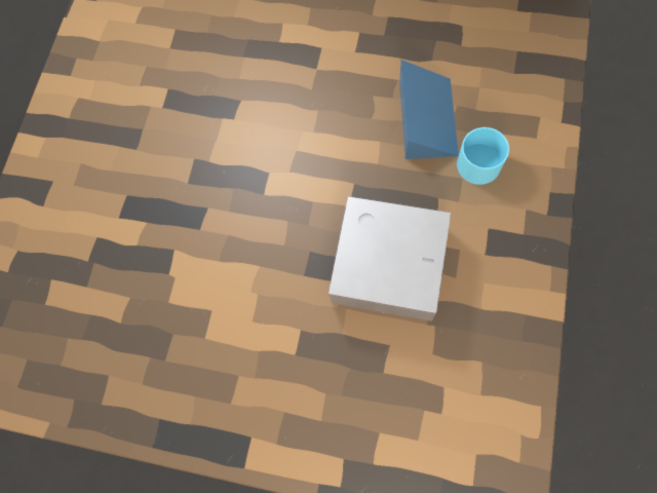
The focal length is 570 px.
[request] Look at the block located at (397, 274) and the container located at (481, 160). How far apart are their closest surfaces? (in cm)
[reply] 8.7
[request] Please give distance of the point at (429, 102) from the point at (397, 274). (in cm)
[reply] 30.6
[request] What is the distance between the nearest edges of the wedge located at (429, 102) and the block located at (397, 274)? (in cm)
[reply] 10.7
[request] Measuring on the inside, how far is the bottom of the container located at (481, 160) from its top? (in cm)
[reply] 5.1
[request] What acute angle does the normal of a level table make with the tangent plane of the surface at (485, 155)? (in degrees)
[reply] 90
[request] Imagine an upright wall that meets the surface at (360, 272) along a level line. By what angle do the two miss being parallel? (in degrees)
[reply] 90
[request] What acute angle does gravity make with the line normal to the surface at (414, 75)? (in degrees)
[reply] 37
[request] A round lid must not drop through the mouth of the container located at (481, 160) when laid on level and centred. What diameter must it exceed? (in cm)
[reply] 6.7
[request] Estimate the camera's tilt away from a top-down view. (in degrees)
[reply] 18
